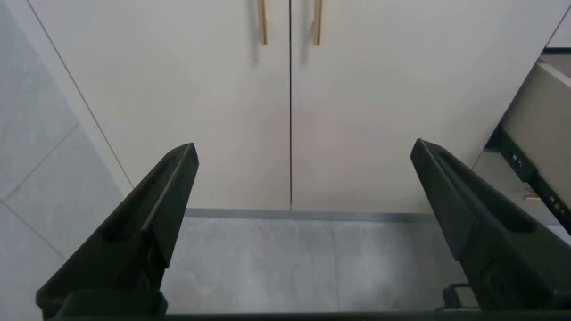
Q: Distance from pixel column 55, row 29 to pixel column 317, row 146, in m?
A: About 0.520 m
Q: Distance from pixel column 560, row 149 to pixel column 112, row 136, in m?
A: About 0.851 m
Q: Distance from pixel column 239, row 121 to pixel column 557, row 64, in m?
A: About 0.578 m
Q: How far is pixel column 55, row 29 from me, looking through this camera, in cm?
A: About 48.7 cm
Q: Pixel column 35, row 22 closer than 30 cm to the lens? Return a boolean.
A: False
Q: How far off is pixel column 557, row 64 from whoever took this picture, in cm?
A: About 49.1 cm
